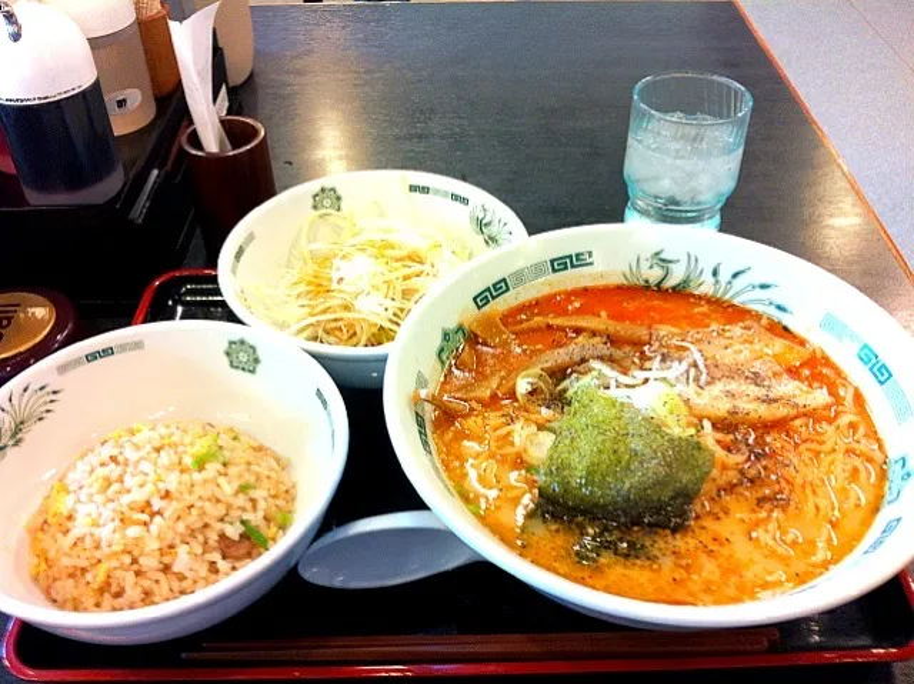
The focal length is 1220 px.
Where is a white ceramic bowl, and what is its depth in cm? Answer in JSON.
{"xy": [359, 199], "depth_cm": 63.7}
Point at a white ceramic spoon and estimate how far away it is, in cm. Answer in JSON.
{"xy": [384, 551], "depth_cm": 46.0}
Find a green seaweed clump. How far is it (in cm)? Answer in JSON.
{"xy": [621, 464], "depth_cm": 43.9}
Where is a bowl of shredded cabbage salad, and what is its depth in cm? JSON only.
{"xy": [356, 259], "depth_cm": 61.7}
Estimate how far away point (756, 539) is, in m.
0.445
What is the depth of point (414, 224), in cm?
64.2
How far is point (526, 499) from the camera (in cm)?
46.2
